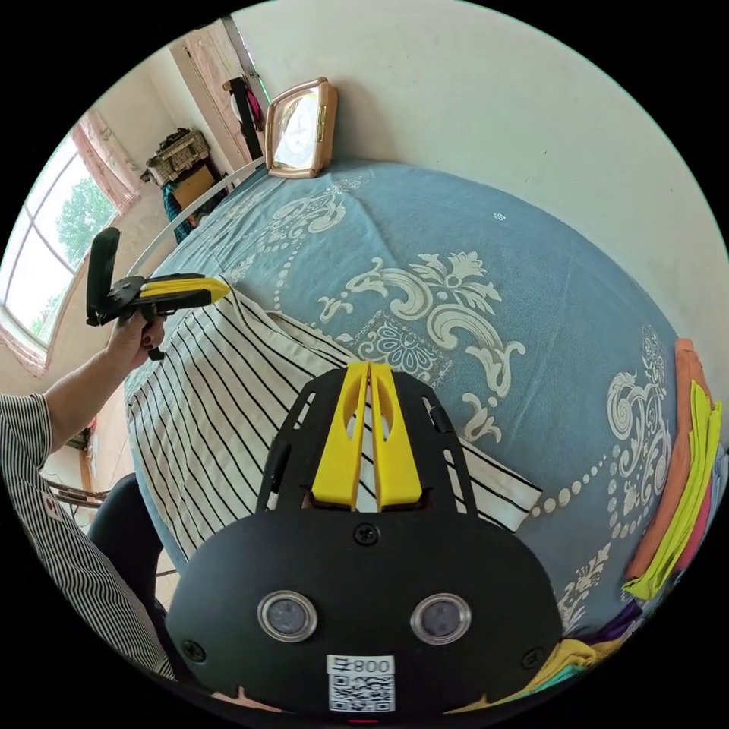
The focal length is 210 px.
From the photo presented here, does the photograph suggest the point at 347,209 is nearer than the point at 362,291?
No

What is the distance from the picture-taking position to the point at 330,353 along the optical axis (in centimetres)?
25.4

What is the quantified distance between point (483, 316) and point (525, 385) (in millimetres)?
97

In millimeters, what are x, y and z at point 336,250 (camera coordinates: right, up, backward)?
(-52, 210, -329)

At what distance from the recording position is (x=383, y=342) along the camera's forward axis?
25.1cm

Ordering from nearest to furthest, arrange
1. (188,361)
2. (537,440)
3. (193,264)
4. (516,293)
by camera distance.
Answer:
(537,440), (516,293), (188,361), (193,264)

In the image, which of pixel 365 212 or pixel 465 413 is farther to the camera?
pixel 365 212

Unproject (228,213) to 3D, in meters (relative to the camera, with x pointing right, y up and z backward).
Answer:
(-0.506, 0.582, -0.554)

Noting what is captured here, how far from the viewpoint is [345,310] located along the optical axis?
0.28 meters

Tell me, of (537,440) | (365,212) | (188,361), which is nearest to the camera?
(537,440)

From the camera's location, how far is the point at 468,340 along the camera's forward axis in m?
0.23

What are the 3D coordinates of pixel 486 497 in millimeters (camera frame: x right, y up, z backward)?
(115, -119, -165)

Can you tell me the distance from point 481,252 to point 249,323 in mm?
369

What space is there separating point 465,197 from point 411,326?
0.35m

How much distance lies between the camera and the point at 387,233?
319 mm

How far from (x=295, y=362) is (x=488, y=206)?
1.505ft

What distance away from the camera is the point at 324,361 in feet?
0.81

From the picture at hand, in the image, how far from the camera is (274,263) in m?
0.36

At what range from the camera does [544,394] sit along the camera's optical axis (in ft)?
0.62

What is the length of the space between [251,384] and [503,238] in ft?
1.47

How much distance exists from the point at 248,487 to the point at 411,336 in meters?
0.26

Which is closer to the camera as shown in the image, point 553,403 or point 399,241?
point 553,403

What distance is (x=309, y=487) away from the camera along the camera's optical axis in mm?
61
